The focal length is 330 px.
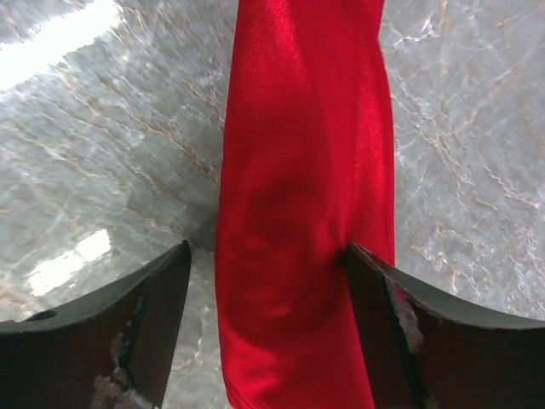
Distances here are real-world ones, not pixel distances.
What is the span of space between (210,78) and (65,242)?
91 mm

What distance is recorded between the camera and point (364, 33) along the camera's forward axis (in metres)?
0.140

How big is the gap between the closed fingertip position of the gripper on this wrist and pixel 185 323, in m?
0.058

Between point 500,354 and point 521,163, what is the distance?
0.199 m

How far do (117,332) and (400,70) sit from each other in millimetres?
160

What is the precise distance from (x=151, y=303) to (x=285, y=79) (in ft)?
0.302

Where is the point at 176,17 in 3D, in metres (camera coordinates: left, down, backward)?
(0.036, -0.072, -0.126)

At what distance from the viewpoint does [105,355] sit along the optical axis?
0.242 ft

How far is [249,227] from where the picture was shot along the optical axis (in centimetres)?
13.7

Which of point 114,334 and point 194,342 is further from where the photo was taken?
point 194,342

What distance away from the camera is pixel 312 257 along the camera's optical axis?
0.140 metres

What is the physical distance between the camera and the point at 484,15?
0.165 meters

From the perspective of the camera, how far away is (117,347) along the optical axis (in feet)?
0.263

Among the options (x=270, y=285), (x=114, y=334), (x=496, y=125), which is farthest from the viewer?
(x=496, y=125)

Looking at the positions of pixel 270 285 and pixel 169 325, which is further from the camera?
pixel 270 285

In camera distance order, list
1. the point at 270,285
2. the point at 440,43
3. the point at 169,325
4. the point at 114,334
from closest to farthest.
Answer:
the point at 114,334, the point at 169,325, the point at 270,285, the point at 440,43

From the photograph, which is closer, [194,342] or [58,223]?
[58,223]

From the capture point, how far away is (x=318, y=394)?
0.502 feet

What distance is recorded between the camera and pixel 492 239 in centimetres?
21.5

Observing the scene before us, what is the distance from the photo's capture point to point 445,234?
0.200m

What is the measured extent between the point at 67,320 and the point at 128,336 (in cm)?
2.0

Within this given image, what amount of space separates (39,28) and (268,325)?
0.142m

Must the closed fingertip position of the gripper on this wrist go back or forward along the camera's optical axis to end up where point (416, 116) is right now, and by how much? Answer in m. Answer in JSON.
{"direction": "forward", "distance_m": 0.021}

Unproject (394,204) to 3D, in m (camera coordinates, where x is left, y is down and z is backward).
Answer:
(-0.068, -0.001, -0.182)

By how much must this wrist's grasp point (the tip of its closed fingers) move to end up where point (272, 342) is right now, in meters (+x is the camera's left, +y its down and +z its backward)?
(-0.003, 0.039, 0.003)

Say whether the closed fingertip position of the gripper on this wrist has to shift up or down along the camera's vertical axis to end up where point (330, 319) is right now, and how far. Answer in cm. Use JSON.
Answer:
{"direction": "down", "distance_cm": 3.1}

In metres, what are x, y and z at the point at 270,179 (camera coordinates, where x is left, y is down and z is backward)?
(0.000, -0.010, -0.133)
